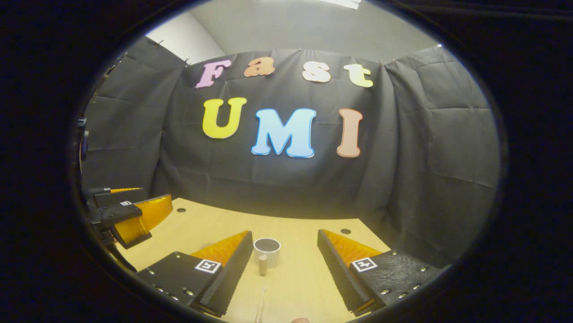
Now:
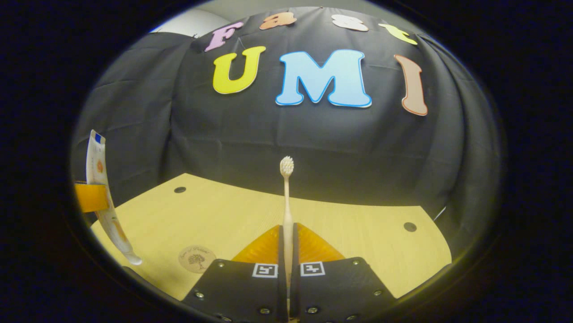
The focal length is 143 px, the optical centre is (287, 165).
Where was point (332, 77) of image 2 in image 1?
[290, 134]
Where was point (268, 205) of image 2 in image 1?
[248, 221]
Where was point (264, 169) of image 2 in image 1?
[243, 198]
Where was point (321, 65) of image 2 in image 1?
[284, 123]
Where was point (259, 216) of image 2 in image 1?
[243, 227]
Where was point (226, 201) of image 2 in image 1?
[219, 218]
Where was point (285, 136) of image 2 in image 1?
[257, 176]
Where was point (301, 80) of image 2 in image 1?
[269, 135]
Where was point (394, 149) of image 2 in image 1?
[331, 182]
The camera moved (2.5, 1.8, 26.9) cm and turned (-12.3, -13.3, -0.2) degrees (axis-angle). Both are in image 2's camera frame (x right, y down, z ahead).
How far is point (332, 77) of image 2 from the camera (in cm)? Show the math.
Match in image 1: (290, 134)
Lens distortion: too large to triangulate
Depth by eye ≈ 40.4 cm
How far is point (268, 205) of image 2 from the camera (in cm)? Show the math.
Match in image 1: (248, 221)
Lens distortion: too large to triangulate
Depth by eye ≈ 43.0 cm
